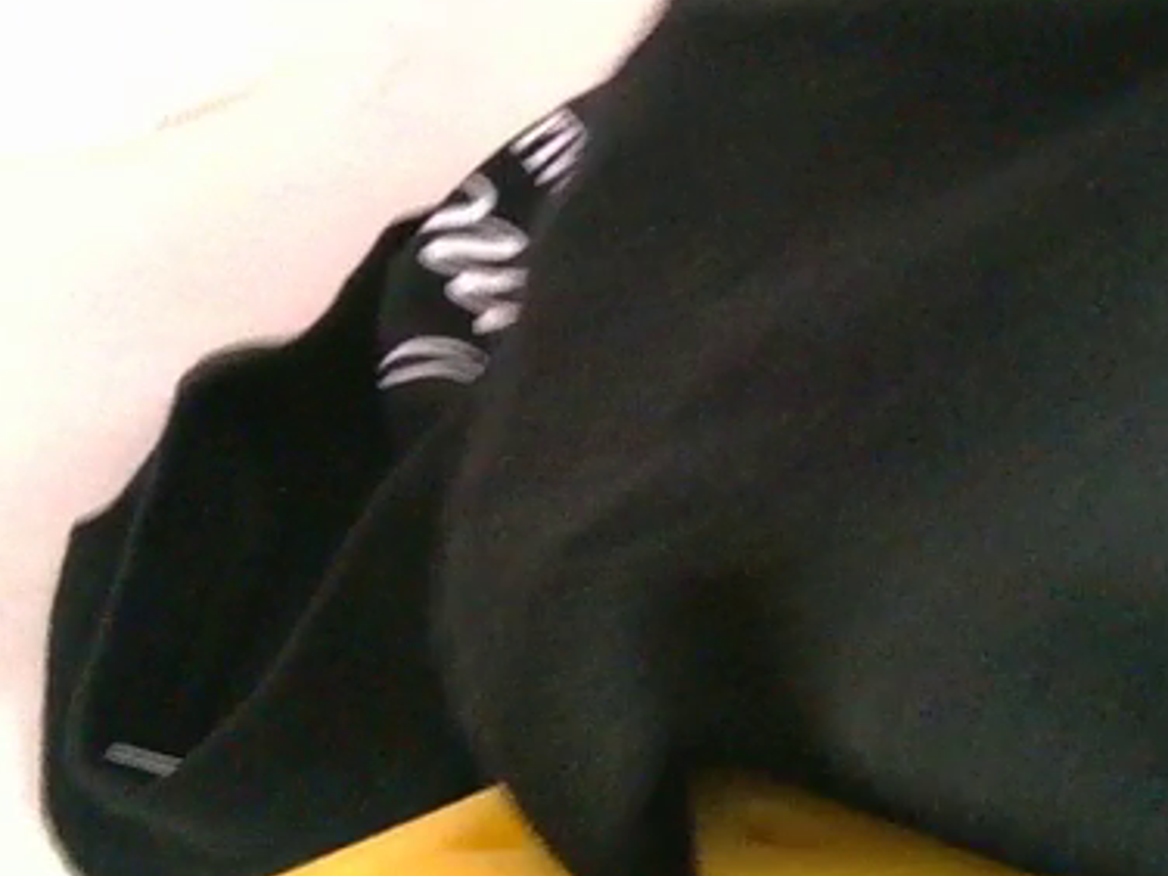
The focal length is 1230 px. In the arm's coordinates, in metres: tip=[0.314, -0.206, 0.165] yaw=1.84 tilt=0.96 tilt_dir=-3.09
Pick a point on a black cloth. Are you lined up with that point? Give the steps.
Black cloth: pixel (1017, 399)
Where the gripper would land if lowered vertically: (643, 828)
Offset right in the image: about 0.013 m
Offset up in the image: about 0.021 m
Image right, in the arm's axes = (cos(yaw), sin(yaw)) = (cos(1.84), sin(1.84)) = (-0.266, 0.964)
Image up, in the arm's axes = (-sin(yaw), cos(yaw)) = (-0.964, -0.266)
Move = offset right * image right + offset up * image up = 0.013 * (-0.266, 0.964) + 0.021 * (-0.964, -0.266) = (-0.024, 0.007) m
Target = tip + move = (0.314, -0.206) + (-0.024, 0.007) = (0.290, -0.199) m
Distance to move = sqrt((-0.024)^2 + 0.007^2) = 0.025 m
Lined up (within 0.02 m)? 0.025 >= 0.02, so no
